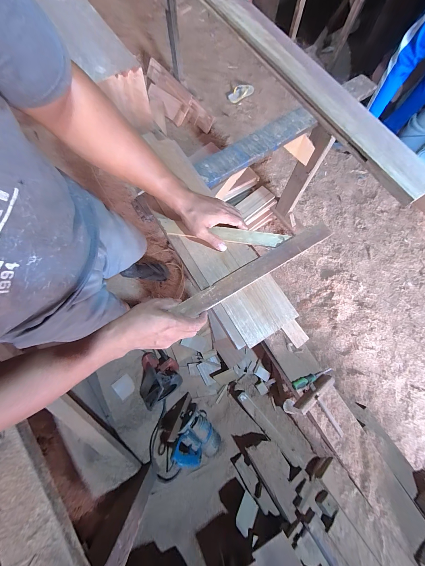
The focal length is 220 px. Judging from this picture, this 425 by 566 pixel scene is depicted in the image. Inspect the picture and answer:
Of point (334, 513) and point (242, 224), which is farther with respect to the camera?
point (334, 513)

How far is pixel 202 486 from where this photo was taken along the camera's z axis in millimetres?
930

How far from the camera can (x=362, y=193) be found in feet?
4.94

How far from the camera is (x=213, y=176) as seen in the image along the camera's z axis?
0.64 m

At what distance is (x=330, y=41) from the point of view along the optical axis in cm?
160.5

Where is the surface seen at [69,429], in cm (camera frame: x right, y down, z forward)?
(-50.7, 51.8, 76.6)

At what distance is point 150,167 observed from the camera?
1.228 ft

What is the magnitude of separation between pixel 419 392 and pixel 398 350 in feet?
0.72

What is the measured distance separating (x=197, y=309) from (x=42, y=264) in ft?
0.83

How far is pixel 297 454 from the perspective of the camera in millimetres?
903

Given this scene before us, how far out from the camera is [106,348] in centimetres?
33.9

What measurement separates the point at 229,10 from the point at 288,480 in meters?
1.76

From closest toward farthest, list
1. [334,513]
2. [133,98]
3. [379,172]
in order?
1. [133,98]
2. [379,172]
3. [334,513]

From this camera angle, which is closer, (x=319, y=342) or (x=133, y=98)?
(x=133, y=98)

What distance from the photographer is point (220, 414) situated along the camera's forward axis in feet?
3.56

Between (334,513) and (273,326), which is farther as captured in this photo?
(334,513)

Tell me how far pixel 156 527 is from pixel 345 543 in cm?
66.4

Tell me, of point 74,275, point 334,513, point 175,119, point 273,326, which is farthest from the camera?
point 175,119

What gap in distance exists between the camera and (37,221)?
231mm

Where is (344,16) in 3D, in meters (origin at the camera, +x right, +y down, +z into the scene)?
(0.860, -1.737, 1.408)

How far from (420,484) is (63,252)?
52.64 inches

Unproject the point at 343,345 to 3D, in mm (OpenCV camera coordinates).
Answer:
(731, 349, 1208)

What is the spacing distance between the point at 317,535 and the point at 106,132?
4.062 feet
